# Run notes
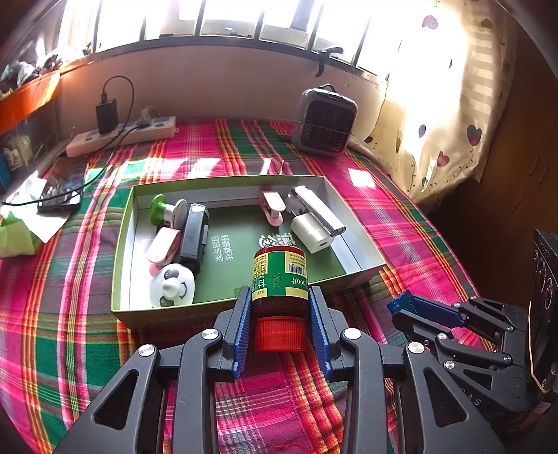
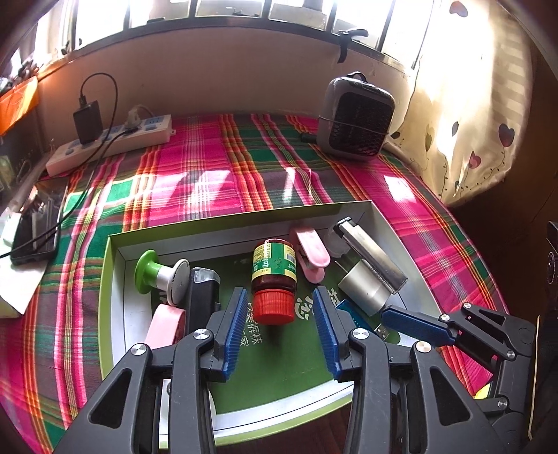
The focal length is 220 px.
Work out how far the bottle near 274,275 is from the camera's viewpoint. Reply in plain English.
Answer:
137 millimetres.
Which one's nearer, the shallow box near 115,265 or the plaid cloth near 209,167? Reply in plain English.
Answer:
Pretty sure it's the shallow box.
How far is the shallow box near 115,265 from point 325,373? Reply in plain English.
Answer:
Approximately 178 millimetres.
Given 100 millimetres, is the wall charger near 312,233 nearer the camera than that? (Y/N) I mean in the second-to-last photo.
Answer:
N
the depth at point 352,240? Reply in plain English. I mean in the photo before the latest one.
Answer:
That's 243 millimetres.
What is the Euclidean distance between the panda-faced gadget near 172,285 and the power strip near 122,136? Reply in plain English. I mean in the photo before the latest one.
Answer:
363 millimetres or so.
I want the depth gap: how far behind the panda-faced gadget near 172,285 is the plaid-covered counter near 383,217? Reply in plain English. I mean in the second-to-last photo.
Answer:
I'd say 180 millimetres.
